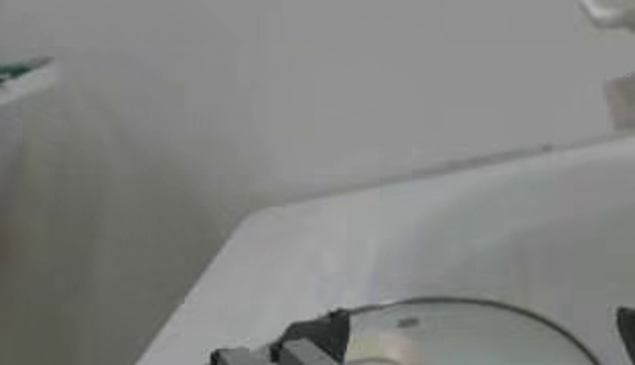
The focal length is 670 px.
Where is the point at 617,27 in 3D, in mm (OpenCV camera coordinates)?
(160, -83, 332)

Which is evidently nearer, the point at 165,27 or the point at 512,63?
the point at 512,63

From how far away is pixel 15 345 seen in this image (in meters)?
0.941

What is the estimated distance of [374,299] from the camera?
1.685ft

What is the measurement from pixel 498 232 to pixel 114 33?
463 millimetres

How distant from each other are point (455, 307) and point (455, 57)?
31.3 centimetres

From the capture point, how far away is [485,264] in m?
0.509

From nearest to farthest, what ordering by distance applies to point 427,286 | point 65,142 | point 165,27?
1. point 427,286
2. point 165,27
3. point 65,142

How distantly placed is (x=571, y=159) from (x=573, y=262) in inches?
8.22

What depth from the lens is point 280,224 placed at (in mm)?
709

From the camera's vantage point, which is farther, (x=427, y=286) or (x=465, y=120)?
(x=465, y=120)

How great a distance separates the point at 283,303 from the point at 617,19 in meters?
0.343

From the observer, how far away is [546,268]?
475 millimetres

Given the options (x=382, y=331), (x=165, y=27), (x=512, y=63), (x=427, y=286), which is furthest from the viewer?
(x=165, y=27)

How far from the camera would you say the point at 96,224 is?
0.849 meters

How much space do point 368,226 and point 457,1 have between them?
0.243 m

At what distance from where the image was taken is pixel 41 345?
93.2 centimetres

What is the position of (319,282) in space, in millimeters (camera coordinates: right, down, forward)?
(4, 83, 563)

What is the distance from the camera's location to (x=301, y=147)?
2.479ft

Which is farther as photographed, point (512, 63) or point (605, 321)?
point (512, 63)

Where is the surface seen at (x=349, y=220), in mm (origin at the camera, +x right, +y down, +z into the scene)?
(34, 37, 669)

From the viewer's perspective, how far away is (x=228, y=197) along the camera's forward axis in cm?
79.9

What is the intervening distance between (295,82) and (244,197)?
15.1cm
